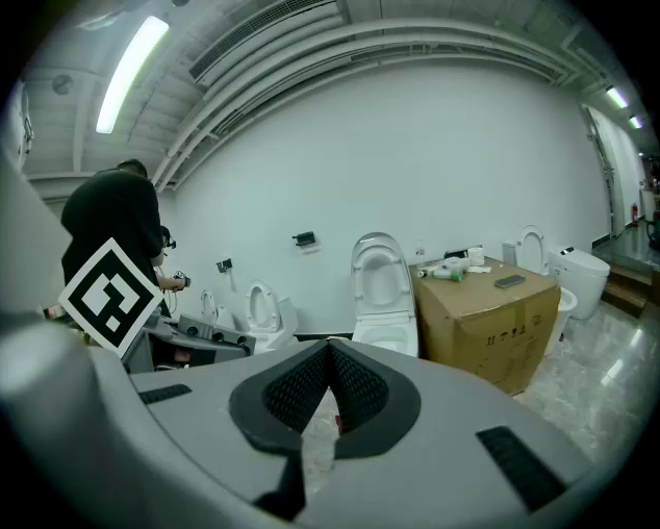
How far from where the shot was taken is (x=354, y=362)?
0.254 feet

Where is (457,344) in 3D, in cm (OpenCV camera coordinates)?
(45.4, 28.5, 43.6)

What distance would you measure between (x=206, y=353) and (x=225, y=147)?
2.367 metres

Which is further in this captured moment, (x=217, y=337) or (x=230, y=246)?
(x=230, y=246)

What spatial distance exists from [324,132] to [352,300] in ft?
4.970

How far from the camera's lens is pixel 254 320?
4.245ft

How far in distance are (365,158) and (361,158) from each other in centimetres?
3.4

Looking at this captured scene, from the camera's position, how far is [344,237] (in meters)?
1.286

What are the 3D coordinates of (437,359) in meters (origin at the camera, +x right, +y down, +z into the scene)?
(0.499, 0.443, 0.581)

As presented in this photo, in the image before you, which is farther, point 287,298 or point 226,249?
point 226,249

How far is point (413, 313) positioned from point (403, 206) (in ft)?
2.503

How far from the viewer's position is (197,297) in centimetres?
215.0

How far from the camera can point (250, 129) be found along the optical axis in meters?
1.334

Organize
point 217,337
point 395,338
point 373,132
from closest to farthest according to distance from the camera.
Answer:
1. point 217,337
2. point 395,338
3. point 373,132

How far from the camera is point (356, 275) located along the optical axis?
101.1cm

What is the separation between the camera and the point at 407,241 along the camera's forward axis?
1.112 m

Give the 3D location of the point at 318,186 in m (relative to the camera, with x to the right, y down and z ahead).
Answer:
(-0.103, -0.666, 1.267)

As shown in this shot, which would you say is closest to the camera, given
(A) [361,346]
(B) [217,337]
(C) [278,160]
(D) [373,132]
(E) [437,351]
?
(A) [361,346]

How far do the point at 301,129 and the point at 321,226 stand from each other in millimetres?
965

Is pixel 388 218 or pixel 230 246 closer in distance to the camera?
pixel 388 218

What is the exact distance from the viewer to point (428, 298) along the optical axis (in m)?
0.708

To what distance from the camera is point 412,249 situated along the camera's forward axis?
3.631 ft

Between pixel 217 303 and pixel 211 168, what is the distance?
1880mm
